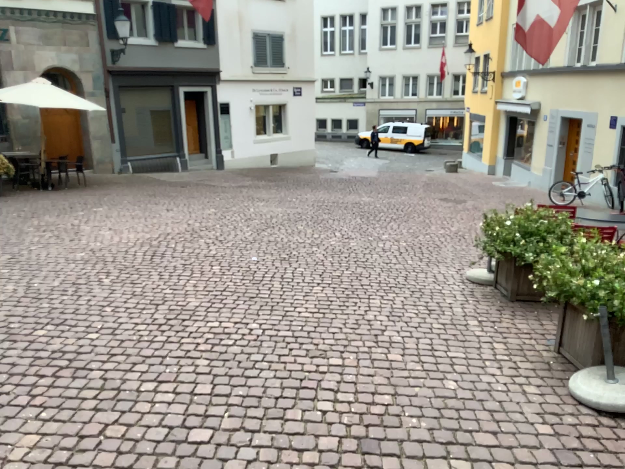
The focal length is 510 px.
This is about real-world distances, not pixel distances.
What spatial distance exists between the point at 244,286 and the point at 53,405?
2.31m

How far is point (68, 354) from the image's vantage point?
3.24 metres

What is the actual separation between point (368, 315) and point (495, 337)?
3.23 ft

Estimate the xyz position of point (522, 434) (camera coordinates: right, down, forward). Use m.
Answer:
(1.08, 1.01, 2.57)

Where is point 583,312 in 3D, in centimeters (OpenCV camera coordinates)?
(174, 49, 321)

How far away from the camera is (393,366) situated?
3.27m

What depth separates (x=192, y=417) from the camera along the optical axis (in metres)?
2.60

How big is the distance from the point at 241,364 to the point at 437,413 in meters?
1.22

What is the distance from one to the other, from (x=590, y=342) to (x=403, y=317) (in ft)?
4.50

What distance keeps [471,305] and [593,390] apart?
5.56ft

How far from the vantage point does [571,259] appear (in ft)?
10.7

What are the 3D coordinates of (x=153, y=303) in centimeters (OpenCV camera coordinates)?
(-127, 57, 423)

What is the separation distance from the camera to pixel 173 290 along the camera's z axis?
457cm

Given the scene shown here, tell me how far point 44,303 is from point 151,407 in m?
1.96

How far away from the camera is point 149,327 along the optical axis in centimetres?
372

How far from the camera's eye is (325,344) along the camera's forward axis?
3572mm

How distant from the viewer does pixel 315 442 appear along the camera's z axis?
244 centimetres

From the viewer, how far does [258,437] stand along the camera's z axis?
2459 millimetres
